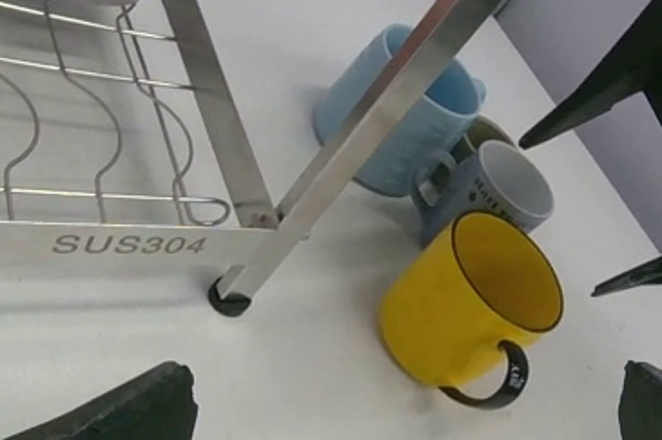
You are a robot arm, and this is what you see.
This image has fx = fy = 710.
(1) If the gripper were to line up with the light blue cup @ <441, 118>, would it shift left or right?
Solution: I'd say right.
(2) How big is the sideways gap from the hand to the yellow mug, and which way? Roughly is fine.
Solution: Something like 36 millimeters right.
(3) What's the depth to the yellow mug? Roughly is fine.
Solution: 394 millimeters from the camera.
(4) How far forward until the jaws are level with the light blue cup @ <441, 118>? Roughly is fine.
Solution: Around 326 millimeters forward.
